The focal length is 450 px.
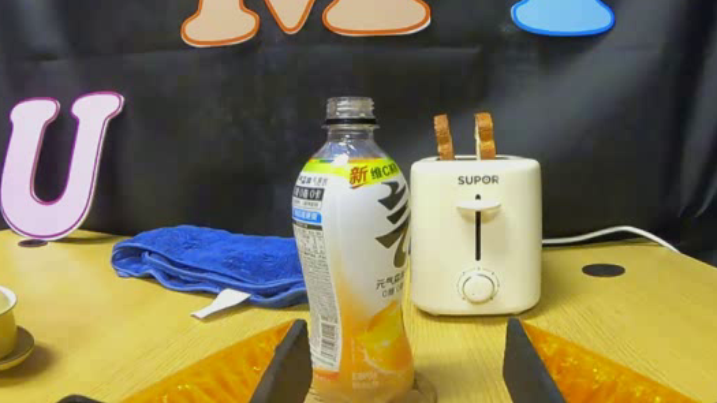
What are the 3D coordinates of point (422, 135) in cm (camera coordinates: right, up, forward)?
(9.6, 11.1, 64.7)

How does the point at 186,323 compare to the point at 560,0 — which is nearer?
the point at 186,323

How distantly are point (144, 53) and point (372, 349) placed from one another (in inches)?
26.62

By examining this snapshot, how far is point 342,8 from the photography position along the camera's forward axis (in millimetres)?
601

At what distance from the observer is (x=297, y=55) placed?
62.8 cm

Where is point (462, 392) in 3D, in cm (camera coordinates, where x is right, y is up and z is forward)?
(7.0, -16.2, 29.0)

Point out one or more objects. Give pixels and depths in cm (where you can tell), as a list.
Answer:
- water bottle (355,267)
- white toaster (477,234): 39.2 cm
- folded blue towel (209,260): 53.6 cm

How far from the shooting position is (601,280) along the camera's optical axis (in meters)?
0.473

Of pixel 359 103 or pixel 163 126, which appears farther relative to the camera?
pixel 163 126

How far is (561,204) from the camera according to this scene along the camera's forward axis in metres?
0.620

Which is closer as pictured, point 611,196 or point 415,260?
point 415,260

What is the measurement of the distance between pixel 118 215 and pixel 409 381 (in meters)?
0.714

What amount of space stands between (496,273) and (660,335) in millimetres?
172

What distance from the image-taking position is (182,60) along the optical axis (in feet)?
2.135

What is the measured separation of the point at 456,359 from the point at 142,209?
2.123ft

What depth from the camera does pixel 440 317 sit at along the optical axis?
0.432 m

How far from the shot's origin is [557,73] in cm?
57.7

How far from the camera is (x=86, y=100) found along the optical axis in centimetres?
70.0
